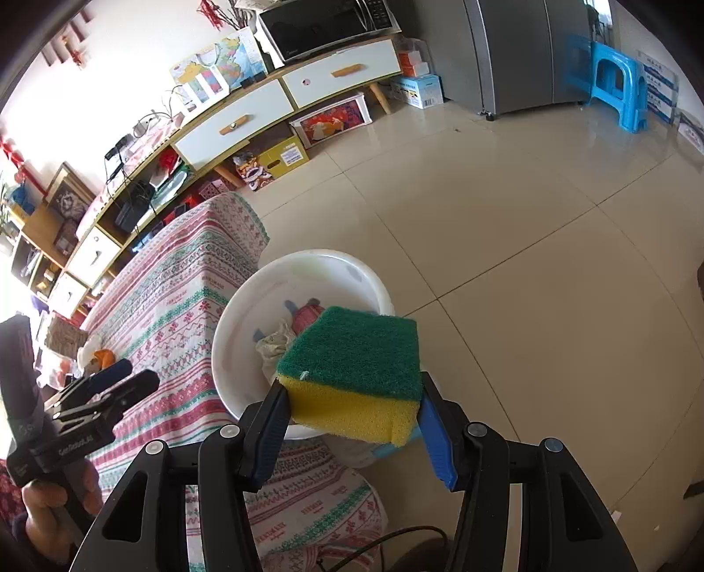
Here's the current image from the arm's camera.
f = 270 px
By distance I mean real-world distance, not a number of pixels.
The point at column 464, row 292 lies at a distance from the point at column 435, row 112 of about 931 millimeters.
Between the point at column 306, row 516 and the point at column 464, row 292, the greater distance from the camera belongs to the point at column 464, row 292.
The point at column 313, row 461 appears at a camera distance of 343 millimeters.
